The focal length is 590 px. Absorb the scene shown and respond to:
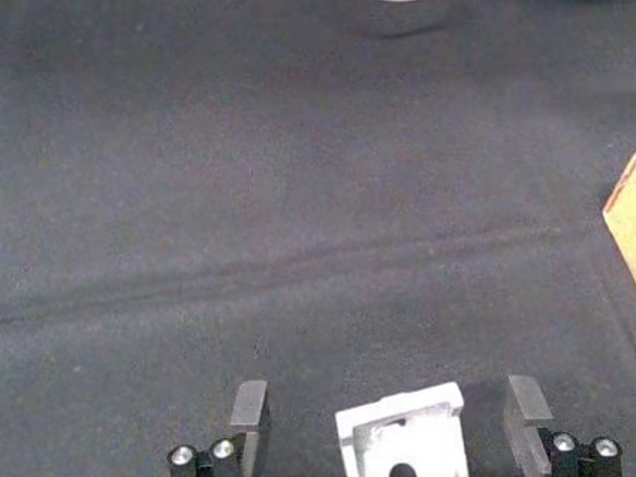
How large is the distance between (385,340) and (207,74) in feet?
0.54

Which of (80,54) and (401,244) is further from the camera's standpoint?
(80,54)

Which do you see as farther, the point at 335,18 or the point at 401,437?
the point at 335,18

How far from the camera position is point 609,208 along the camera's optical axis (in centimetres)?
23.5

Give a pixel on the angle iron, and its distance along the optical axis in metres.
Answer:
(404, 443), 0.186 metres

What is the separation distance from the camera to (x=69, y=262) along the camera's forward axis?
0.788 feet

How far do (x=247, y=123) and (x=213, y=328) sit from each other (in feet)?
0.34

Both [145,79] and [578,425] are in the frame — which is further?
[145,79]

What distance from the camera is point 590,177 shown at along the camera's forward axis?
0.824 ft

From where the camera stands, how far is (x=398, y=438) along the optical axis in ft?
0.61

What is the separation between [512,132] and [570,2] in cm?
10.9

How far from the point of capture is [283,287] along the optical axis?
0.23 m

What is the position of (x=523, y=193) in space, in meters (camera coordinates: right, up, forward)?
(0.088, 0.019, 0.248)

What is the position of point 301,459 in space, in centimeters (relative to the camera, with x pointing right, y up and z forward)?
(-0.5, -7.2, 19.8)

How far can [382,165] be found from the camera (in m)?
0.26

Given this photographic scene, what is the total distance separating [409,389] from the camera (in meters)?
0.21

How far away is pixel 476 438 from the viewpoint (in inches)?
7.78

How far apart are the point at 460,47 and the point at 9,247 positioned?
0.23 meters
